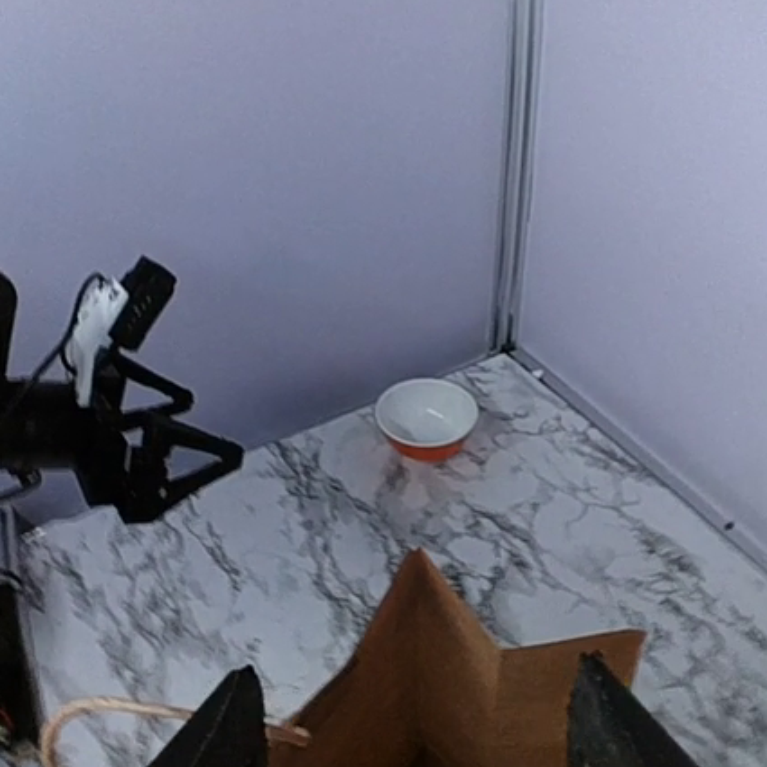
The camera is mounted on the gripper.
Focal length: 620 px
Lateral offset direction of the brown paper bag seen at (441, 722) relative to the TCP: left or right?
right
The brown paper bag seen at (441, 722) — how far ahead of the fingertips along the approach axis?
145 millimeters
